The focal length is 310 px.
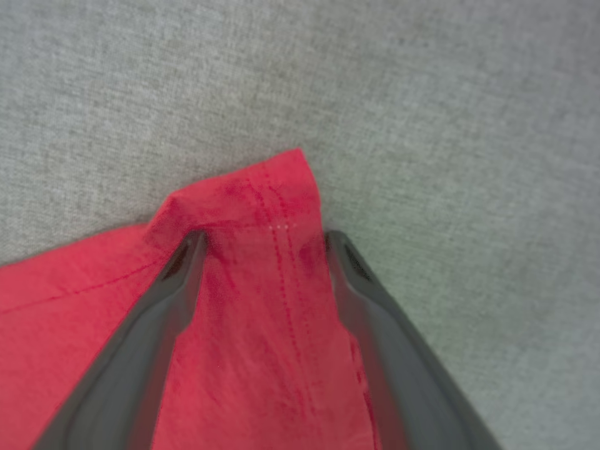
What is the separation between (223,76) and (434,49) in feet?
0.205

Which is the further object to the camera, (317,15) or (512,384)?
(512,384)

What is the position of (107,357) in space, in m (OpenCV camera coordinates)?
(-0.039, 0.027, 0.057)

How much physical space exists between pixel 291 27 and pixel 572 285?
0.443 feet

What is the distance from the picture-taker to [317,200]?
0.096 metres

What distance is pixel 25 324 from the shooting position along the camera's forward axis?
9.5 centimetres

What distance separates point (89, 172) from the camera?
0.084 meters

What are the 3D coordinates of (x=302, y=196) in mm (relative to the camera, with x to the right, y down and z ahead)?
(1, -9, 96)

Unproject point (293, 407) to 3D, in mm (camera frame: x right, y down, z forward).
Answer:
(-3, 74, 124)

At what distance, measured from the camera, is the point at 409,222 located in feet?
0.344

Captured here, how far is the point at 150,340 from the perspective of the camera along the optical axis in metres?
0.063

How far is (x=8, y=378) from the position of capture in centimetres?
9.9

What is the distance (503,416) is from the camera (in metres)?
0.137

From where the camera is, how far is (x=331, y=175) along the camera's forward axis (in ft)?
0.318

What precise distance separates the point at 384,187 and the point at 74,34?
0.101 metres

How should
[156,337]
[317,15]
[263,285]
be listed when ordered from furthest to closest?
1. [263,285]
2. [317,15]
3. [156,337]

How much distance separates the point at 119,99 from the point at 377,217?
86 mm

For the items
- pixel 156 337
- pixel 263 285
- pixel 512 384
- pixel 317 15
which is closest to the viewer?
pixel 156 337

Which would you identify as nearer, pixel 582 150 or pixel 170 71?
pixel 170 71

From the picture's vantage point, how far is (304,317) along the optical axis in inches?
4.44

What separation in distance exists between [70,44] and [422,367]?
0.120 metres

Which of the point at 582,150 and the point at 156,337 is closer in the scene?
the point at 156,337

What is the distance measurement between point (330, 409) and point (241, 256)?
0.254 ft
